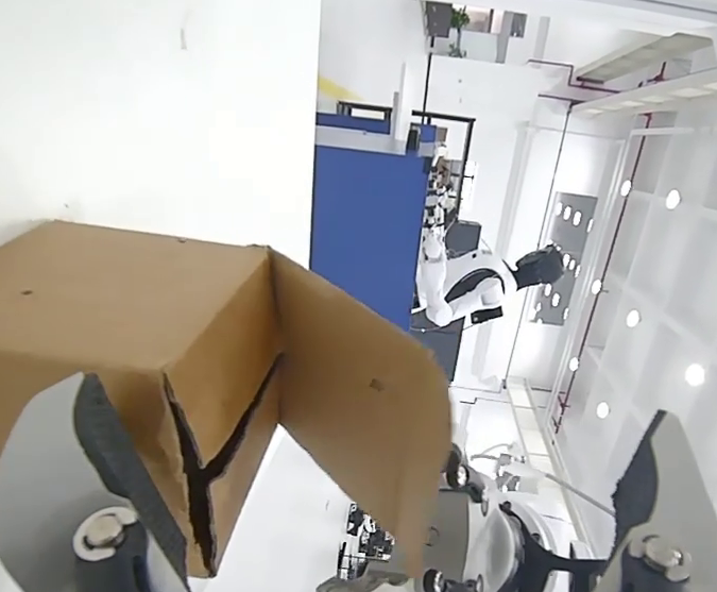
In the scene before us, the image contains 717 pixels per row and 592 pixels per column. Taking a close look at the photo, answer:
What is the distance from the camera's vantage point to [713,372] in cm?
521.3

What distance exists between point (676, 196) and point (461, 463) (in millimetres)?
7372

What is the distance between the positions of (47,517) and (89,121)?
17.8 cm

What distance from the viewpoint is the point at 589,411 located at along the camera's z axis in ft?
23.260

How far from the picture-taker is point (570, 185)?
7.249 metres

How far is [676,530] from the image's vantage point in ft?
0.265

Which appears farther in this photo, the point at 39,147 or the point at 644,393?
the point at 644,393

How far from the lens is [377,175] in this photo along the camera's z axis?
106.4 cm

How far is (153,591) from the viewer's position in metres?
0.069

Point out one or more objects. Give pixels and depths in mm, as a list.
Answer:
- carton (43, 321): 135 mm

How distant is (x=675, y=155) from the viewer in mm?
6573

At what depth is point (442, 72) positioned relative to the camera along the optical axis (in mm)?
7310

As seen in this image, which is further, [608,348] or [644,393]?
[608,348]

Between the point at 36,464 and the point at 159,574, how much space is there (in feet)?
0.095

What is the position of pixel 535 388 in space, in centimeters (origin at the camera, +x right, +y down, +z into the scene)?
(265.4, 135.4, 737.7)

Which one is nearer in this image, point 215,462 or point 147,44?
point 215,462

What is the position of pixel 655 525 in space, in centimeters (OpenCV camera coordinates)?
(5.4, 4.1, 8.2)

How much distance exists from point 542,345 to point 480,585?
7.639m
